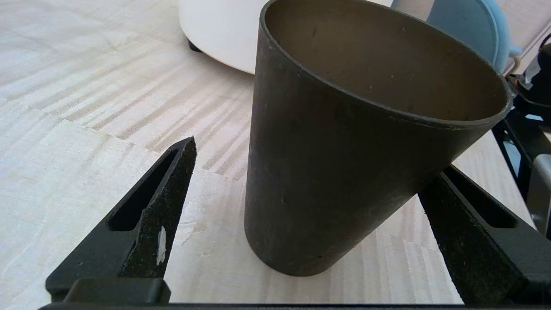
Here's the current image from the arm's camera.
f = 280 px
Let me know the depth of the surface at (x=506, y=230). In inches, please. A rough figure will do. The depth is 4 in.
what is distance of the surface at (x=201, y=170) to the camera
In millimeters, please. Roughly 204 mm from the viewpoint.
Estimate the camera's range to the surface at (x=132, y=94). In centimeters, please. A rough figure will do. Roughly 25 cm.
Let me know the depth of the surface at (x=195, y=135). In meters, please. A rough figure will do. It's about 0.23 m away.
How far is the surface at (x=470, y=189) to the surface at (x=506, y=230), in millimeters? Straight line: 23 mm.
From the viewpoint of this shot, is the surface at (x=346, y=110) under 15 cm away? yes
